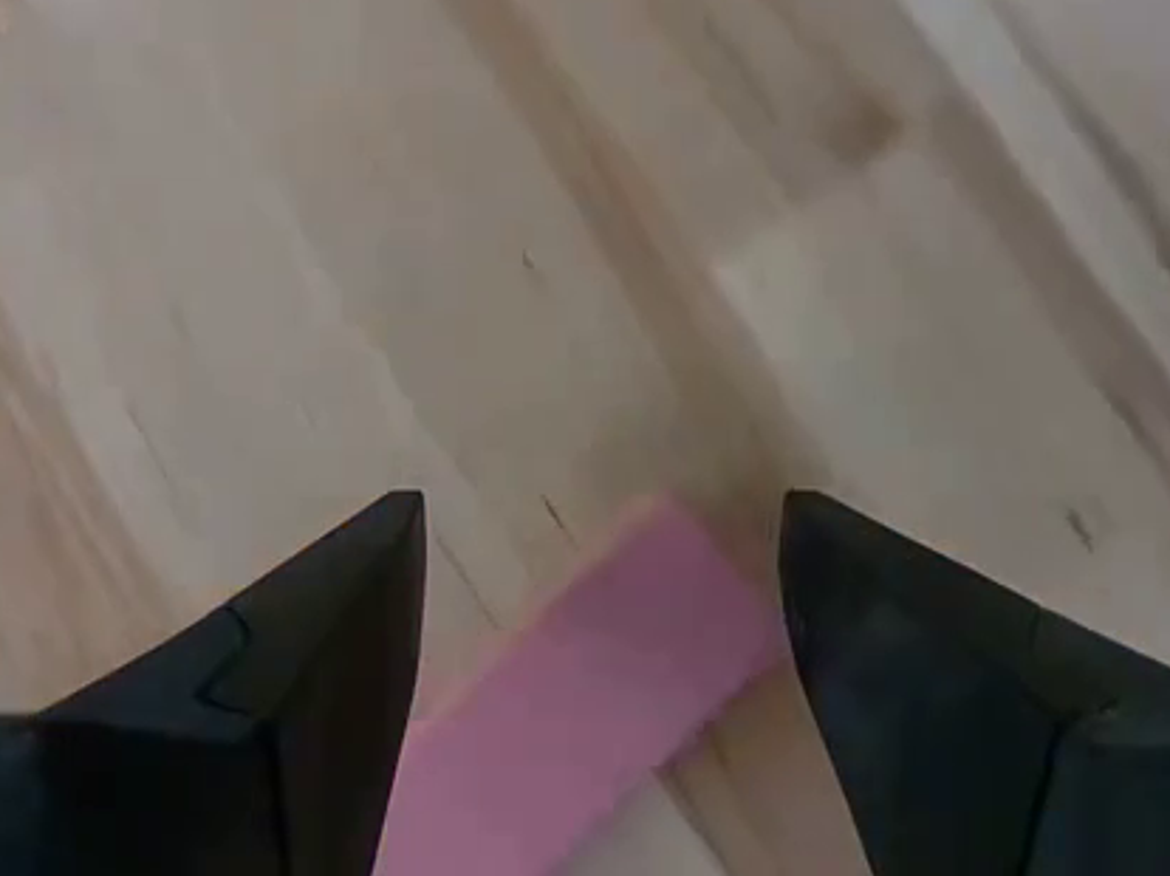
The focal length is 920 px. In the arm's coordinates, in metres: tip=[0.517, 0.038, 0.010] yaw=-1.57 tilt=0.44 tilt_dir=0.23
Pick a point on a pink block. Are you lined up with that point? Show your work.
Pink block: at (566, 693)
Spot straight below the gripper: (615, 526)
Gap right in the image ≈ -0.007 m
Gap up in the image ≈ -0.023 m
Image right, in the arm's axes = (cos(yaw), sin(yaw)) = (cos(-1.57), sin(-1.57)) = (0.001, -1.000)
Image up, in the arm's axes = (-sin(yaw), cos(yaw)) = (1.000, 0.001)
Move = gap right × image right + gap up × image up = -0.007 × (0.001, -1.000) + (-0.023) × (1.000, 0.001) = (-0.023, 0.007) m
Target = tip + move = (0.517, 0.038) + (-0.023, 0.007) = (0.494, 0.045) m
Length of the move = √((-0.023)² + 0.007²) = 0.024 m
Lined up (within 0.02 m)? 0.024 ≥ 0.02, so no
